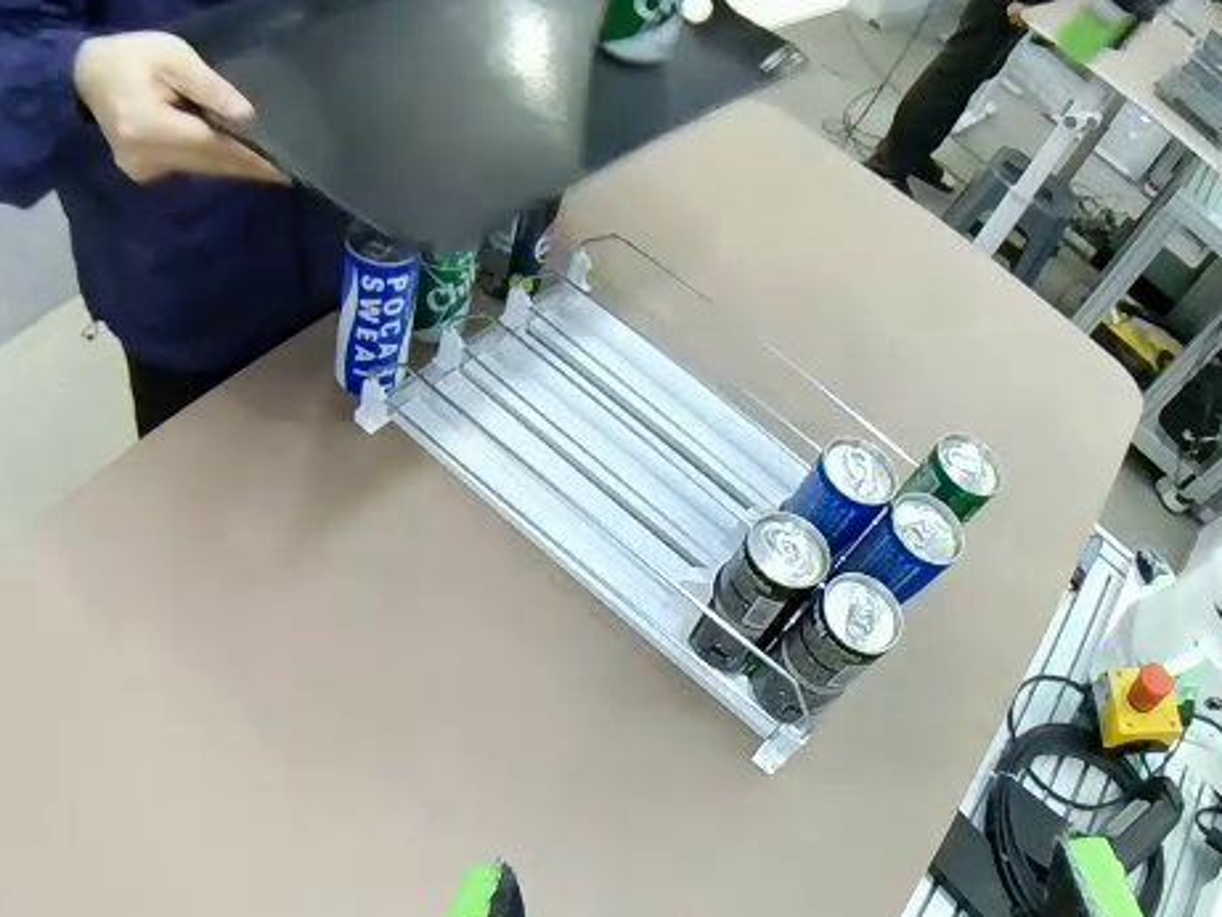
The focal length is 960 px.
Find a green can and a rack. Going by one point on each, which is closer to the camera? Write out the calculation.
Green can: pixel (960, 473), depth ≈ 61.4 cm
Rack: pixel (637, 457), depth ≈ 70.4 cm
Depths: 61.4 < 70.4
Answer: green can
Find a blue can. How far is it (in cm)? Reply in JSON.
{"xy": [377, 311], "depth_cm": 58.7}
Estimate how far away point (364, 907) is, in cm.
49.1
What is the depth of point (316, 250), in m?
0.697
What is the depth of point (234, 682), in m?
0.522
